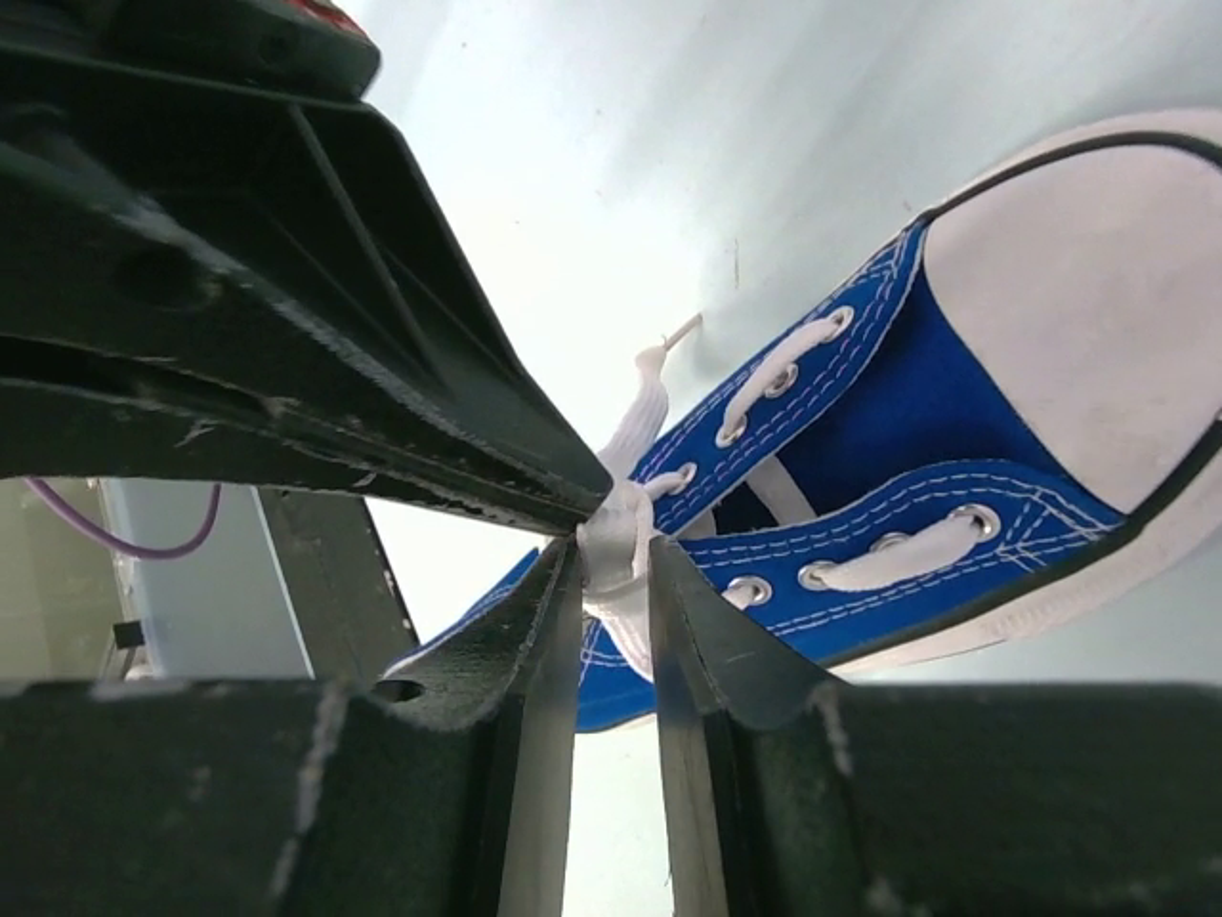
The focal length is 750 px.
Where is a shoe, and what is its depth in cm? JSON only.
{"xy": [969, 449], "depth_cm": 14.5}
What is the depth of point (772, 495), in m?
0.17
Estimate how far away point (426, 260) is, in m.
0.14
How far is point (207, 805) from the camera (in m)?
0.03
